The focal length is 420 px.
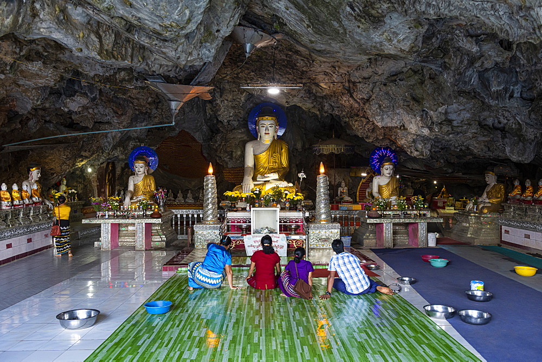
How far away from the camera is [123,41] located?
8.09 m

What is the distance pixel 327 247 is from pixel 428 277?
10.1 ft

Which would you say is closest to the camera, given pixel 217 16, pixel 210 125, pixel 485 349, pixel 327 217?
pixel 485 349

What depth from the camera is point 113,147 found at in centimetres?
1553

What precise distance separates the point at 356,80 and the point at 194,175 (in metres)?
10.9

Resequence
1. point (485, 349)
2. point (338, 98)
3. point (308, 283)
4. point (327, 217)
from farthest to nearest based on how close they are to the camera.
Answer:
point (338, 98) → point (327, 217) → point (308, 283) → point (485, 349)

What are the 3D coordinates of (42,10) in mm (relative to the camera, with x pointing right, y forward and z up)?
(-3495, 6422, 2610)

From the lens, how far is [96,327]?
5062mm

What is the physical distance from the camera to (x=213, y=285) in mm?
6773

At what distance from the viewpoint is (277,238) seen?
352 inches

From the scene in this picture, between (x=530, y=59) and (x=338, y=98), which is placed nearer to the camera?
(x=530, y=59)

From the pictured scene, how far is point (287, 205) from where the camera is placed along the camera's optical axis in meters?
11.3

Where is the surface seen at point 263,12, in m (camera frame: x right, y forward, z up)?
(-0.14, 8.21, 3.29)

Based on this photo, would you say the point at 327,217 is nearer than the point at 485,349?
No

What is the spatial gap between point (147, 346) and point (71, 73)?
25.9 ft

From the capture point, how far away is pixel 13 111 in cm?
1159

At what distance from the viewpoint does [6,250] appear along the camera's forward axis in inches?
357

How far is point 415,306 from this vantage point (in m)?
5.91

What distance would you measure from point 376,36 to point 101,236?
815 centimetres

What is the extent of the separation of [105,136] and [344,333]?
12.3m

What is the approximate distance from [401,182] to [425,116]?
10786 mm

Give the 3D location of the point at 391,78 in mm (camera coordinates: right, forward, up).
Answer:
(2969, 10406, 2527)

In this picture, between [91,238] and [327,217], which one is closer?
[327,217]
